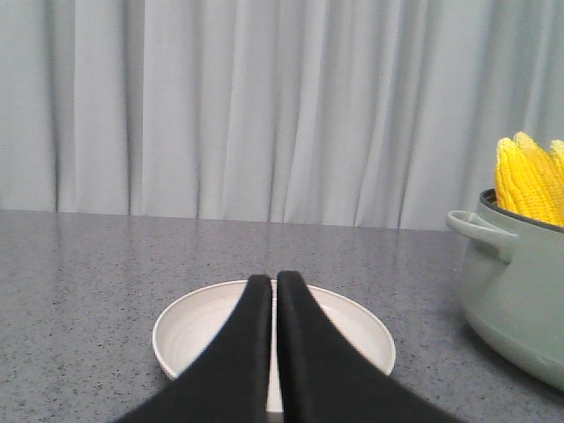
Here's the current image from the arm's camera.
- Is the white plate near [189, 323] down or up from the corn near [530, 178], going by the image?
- down
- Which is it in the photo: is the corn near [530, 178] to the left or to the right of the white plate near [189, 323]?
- right
